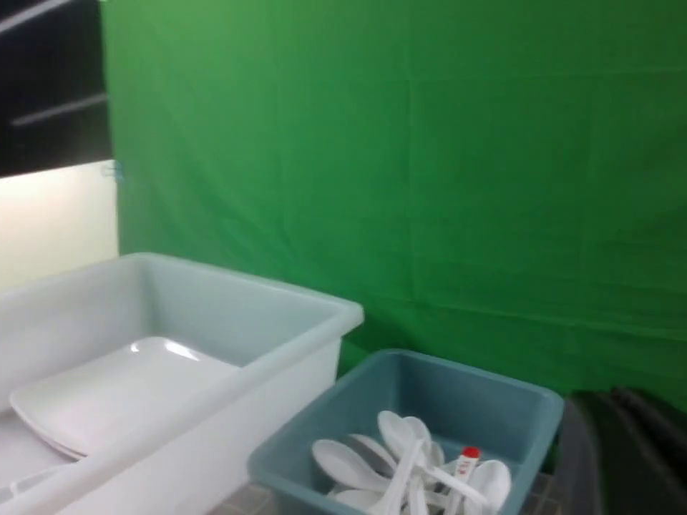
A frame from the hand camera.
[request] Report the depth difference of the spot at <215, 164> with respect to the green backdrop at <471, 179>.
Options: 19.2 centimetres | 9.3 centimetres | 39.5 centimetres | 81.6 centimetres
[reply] 19.2 centimetres
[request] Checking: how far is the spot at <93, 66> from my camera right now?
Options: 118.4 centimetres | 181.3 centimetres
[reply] 118.4 centimetres
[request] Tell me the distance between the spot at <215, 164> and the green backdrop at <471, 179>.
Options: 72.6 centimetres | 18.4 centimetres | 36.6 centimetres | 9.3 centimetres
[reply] 36.6 centimetres
